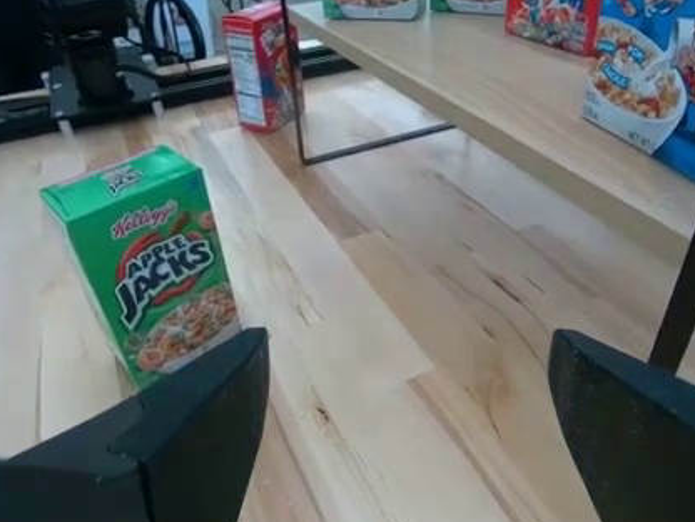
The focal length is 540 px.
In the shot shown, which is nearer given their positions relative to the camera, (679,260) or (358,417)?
(679,260)

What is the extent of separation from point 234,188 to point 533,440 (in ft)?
1.160

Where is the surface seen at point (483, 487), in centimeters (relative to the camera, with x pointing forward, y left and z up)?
(26.2, -6.7, -11.1)

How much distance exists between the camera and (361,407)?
305mm

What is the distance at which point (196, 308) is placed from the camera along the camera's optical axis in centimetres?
32.3

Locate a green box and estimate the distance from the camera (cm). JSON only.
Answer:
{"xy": [147, 258], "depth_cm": 28.6}

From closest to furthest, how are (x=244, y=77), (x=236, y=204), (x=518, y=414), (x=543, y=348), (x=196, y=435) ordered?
(x=196, y=435)
(x=518, y=414)
(x=543, y=348)
(x=236, y=204)
(x=244, y=77)

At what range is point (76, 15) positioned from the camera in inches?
23.34

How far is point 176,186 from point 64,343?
160 mm

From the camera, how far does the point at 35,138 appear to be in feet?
2.118

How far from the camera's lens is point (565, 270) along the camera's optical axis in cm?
38.9

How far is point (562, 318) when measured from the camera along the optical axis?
351 mm

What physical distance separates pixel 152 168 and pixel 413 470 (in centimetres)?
20.6

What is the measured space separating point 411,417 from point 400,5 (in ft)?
0.958

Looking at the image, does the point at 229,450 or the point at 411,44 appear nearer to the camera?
the point at 229,450

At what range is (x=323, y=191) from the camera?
50.1 cm

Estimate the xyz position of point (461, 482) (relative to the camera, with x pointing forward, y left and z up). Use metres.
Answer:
(0.264, -0.057, -0.109)

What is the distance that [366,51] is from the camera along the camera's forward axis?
34.4 centimetres
